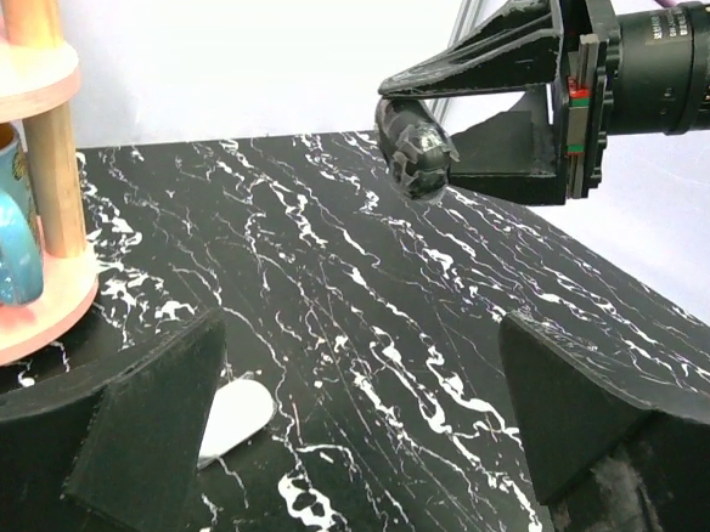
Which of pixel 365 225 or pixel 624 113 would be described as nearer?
pixel 624 113

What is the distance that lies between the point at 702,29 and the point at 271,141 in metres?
0.617

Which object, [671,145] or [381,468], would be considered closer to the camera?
[381,468]

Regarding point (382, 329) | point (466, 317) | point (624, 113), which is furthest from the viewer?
point (466, 317)

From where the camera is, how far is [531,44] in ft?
0.605

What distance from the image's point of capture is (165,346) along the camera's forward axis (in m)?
0.111

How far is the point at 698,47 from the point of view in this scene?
0.196 m

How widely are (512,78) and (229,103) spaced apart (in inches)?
22.38

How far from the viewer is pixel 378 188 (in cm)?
69.3

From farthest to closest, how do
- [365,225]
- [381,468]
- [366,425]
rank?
[365,225]
[366,425]
[381,468]

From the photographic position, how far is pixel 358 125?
2.821 feet

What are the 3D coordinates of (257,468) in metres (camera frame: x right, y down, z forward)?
(-0.065, 0.135, 0.318)

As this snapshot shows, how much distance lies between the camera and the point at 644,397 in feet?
0.270

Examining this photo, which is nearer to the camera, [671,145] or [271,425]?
[271,425]

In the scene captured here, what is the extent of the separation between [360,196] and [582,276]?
1.049 ft

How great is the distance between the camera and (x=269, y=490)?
30.8cm

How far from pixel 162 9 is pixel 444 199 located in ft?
1.457

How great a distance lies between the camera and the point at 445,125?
3.070 ft

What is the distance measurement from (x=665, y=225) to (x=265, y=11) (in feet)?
2.072

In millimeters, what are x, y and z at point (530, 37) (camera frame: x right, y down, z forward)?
(70, -92, 186)

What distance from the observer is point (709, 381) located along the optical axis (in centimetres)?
50.2

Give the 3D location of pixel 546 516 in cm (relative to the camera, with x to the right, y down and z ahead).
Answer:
(4.6, 6.0, 11.1)

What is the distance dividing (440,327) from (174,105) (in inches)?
18.08
